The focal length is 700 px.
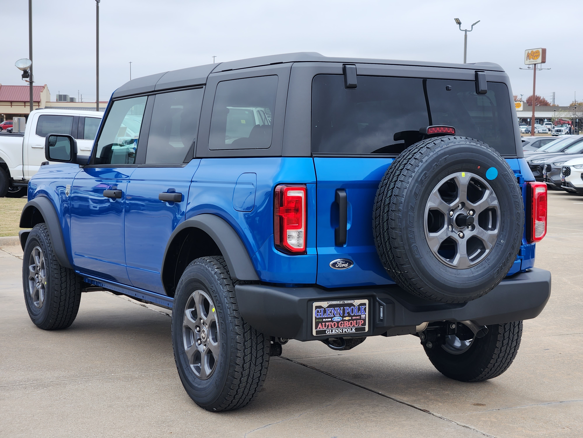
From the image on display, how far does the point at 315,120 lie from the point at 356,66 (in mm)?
416

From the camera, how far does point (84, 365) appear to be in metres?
5.05

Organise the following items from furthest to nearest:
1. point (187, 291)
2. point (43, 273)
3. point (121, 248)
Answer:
point (43, 273), point (121, 248), point (187, 291)

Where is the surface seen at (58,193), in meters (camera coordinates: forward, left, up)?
(6.03, 1.99, 0.21)

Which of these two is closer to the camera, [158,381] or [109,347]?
[158,381]

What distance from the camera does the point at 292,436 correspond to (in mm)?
3697

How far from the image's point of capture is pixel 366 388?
4.57 m

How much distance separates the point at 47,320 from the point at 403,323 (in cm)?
354

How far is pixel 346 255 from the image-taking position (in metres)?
3.67

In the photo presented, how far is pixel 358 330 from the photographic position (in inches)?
144

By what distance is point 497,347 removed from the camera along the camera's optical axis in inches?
178

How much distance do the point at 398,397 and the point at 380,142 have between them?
162 cm

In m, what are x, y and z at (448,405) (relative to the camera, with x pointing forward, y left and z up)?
(4.25, -0.95, -1.12)

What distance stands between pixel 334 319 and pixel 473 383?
1641 millimetres

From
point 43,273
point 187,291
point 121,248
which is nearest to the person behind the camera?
point 187,291

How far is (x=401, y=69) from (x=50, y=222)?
3.44 m

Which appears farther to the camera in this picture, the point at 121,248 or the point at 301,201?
the point at 121,248

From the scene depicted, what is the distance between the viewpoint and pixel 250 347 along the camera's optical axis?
3824mm

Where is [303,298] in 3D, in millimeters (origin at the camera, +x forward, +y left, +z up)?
(3549, -62, -400)

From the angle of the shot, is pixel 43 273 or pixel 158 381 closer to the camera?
pixel 158 381

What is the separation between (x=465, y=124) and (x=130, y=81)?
9.02 feet

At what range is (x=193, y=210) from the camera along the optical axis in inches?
165

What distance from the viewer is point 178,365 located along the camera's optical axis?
14.2 ft
